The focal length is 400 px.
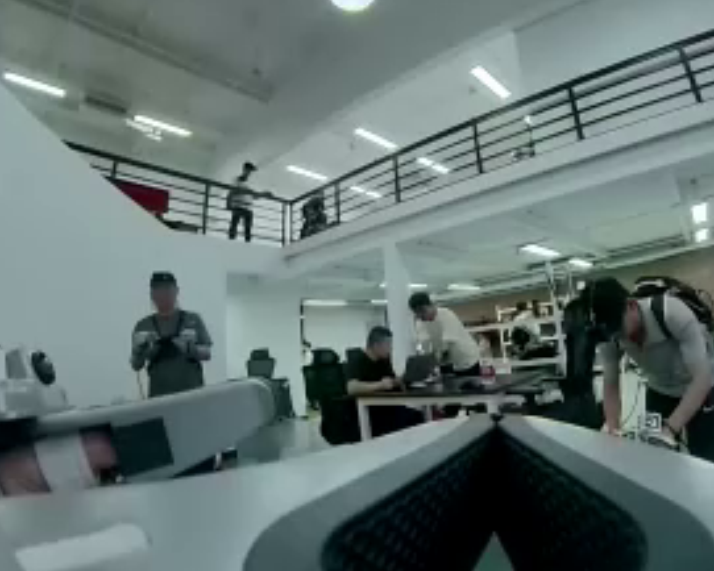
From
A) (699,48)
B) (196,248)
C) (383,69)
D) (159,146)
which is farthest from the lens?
(159,146)

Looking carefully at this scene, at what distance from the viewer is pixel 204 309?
425.8 cm

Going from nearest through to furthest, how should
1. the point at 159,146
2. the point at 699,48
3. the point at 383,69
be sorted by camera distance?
the point at 699,48
the point at 383,69
the point at 159,146

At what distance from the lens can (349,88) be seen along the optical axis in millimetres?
5810

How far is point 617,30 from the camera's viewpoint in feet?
9.698

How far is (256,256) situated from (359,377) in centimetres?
400.1

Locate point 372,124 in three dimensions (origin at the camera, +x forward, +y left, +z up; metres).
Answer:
(7.288, -0.182, 3.014)

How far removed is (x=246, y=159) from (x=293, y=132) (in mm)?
1533

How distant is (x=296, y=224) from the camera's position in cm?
714.4

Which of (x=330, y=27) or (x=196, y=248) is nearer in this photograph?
(x=196, y=248)

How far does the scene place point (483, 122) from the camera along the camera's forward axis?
13.884ft

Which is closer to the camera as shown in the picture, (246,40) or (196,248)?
(196,248)

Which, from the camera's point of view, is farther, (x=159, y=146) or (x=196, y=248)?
(x=159, y=146)

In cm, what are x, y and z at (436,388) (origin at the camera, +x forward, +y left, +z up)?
(257.2, -48.4, -67.6)

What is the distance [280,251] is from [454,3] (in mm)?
4557

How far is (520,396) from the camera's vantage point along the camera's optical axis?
2074mm

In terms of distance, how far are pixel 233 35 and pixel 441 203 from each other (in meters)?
4.333

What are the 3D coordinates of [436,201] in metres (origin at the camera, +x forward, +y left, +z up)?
(4.327, -0.848, 0.937)

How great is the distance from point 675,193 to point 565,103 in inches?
66.20

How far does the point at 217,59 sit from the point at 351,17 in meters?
2.422

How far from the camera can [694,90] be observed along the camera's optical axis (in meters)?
2.386

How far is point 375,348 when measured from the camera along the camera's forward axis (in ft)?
9.942

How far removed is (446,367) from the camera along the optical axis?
8.752ft
